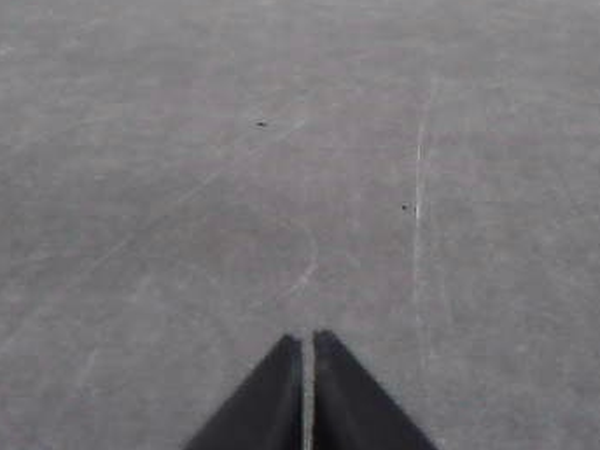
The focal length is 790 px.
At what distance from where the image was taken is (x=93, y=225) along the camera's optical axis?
1.192ft

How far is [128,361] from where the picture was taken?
295 millimetres

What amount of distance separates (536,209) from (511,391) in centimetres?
13.0

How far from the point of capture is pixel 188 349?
0.301 meters

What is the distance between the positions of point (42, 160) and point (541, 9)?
0.440 metres

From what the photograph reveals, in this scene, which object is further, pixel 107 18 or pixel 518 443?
pixel 107 18

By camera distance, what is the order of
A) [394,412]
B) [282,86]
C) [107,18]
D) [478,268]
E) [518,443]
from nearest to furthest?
[394,412] < [518,443] < [478,268] < [282,86] < [107,18]

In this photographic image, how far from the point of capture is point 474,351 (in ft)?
1.015

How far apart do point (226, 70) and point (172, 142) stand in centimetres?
10.5

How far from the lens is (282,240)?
361 mm

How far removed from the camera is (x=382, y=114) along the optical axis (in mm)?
474

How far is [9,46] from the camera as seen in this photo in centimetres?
52.7

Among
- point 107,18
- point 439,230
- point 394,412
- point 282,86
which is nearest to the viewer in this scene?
point 394,412

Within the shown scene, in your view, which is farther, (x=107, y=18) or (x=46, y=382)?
(x=107, y=18)

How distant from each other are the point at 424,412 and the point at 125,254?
14.6 cm

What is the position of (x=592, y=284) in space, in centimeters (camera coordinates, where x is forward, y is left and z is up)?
(34.7, -12.7, -2.6)

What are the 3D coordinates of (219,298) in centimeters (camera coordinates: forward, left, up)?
(32.6, 3.3, -3.0)

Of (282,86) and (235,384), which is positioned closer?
(235,384)

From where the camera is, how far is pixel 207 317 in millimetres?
316

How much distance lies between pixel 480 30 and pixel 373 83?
14.1cm

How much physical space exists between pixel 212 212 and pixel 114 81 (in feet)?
0.525

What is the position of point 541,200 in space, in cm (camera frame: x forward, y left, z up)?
(40.3, -12.3, 1.3)

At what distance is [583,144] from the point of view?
0.457 meters
